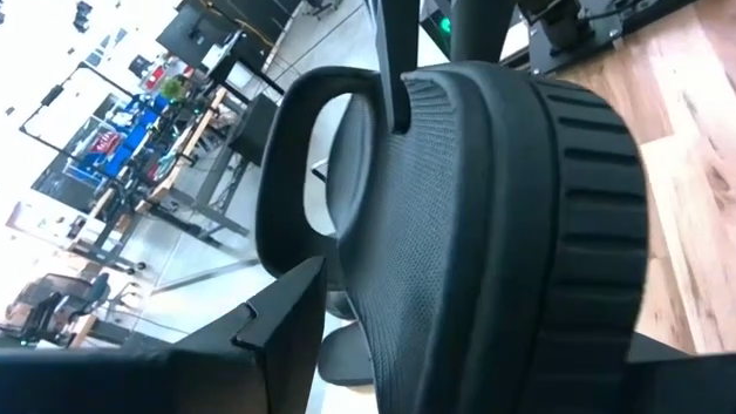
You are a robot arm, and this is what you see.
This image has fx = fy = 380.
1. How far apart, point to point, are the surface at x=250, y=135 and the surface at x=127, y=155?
122cm or so.
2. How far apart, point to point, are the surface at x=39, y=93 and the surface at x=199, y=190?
166cm or so.
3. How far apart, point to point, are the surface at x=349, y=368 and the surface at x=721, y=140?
49cm or so.
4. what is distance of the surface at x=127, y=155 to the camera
Roughly 355cm.
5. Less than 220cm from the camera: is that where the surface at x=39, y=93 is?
No.
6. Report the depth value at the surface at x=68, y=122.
It's 342cm away.
